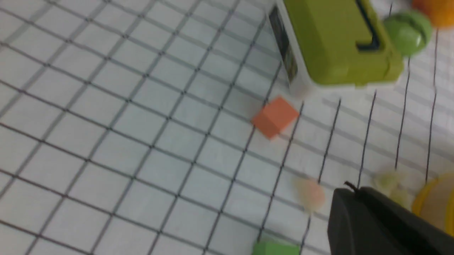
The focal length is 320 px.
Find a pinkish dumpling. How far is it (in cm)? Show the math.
Location: (310, 194)
Opposite edges: (300, 177), (320, 208)
Span in the image = √((320 − 300)² + (208 − 177)²) = 37 px
Actual span ≈ 4.1 cm
Depth = focal length × actual span / span in the image = 320 × 4.1 / 37 = 35.5 cm
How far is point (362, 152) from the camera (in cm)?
41.4
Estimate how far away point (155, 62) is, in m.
0.385
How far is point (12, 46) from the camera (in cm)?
34.2
